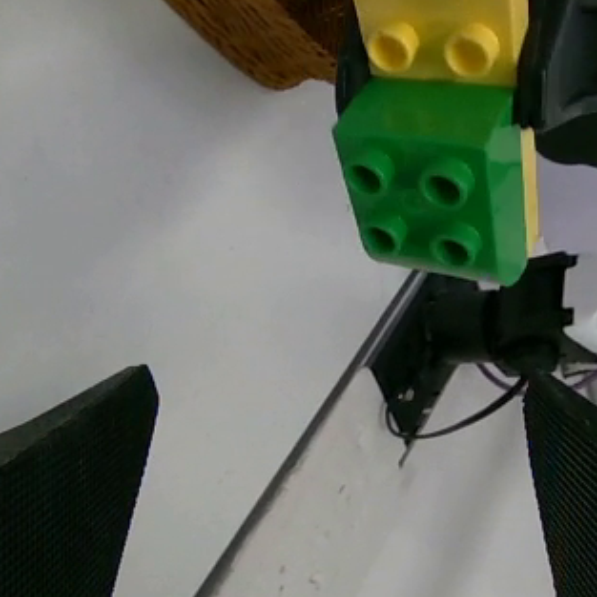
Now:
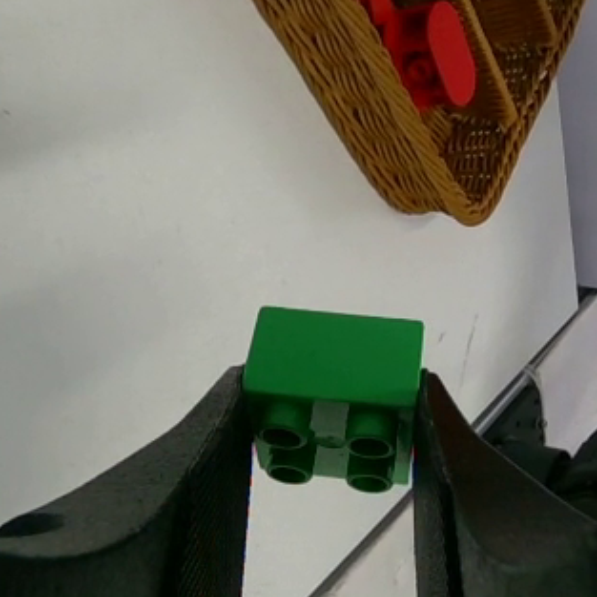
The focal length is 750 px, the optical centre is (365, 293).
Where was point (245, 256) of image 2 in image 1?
[117, 160]
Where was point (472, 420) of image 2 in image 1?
[400, 283]
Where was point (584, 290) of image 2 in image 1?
hidden
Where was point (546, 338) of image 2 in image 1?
hidden
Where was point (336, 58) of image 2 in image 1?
out of view
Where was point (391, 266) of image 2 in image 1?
[278, 145]
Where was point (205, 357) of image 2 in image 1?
[102, 266]
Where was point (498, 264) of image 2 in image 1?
hidden
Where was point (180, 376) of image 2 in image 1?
[80, 289]
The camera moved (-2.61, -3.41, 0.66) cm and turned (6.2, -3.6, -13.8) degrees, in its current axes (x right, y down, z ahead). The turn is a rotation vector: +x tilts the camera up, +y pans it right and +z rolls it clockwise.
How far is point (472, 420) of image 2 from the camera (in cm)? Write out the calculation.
In image 1: (400, 283)
Lens distortion: small
Without the rotation = (400, 283) rotated by (-6.2, 3.6, 13.8) degrees = (439, 378)
Shift in y = 378 - 420 = -42 px
Pixels from centre = 378 - 293 = 85 px
Depth = (focal length * move down - pixels from centre * move ahead) / shift = (750 * (-3.41) - 85 * 0.66) / (-42) = (-2557.5 - 56.1) / (-42) = -2613.6 / (-42) = 62.2 cm
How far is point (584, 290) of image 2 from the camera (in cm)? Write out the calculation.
In image 1: hidden, so can't triangulate
Depth by eye ≈ 82.1 cm
